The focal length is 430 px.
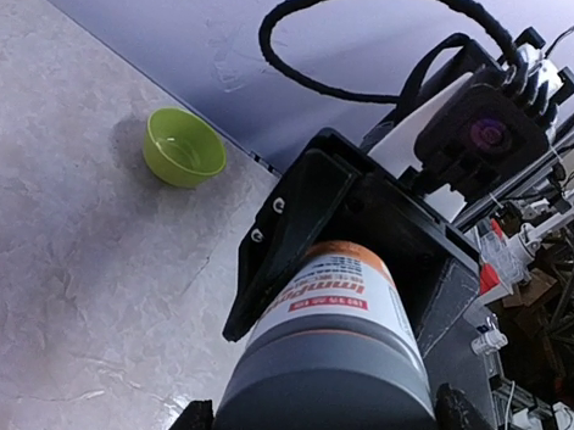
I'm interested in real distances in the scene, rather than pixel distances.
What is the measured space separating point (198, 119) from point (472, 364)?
0.656 meters

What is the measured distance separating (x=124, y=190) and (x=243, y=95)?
324mm

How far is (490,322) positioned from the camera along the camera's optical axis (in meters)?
0.872

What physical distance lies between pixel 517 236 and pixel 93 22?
1356 millimetres

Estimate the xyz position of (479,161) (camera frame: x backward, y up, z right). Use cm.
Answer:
(-14.2, 1.9, 6.8)

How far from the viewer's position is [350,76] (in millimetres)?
670

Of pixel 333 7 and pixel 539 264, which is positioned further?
pixel 539 264

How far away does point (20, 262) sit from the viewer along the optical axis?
33.2 centimetres

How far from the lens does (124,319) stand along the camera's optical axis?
14.75 inches

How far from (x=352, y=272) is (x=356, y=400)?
2.34 inches

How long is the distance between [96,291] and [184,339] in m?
0.098

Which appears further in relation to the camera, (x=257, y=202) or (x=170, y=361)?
(x=257, y=202)

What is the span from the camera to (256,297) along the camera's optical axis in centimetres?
14.3

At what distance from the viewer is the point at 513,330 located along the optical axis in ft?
8.676

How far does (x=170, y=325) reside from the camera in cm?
40.5

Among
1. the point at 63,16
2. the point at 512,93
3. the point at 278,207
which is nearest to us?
the point at 512,93

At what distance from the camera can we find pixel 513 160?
133 millimetres

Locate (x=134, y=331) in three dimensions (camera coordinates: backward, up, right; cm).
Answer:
(-37.4, -10.8, -14.2)

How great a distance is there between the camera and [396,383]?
7.8 centimetres

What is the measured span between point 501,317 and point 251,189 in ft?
8.638

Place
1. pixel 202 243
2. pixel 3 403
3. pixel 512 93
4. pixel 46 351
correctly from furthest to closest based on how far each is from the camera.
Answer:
pixel 202 243 → pixel 46 351 → pixel 3 403 → pixel 512 93

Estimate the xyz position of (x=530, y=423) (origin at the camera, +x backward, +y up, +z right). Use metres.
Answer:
(-0.726, -0.442, 0.500)
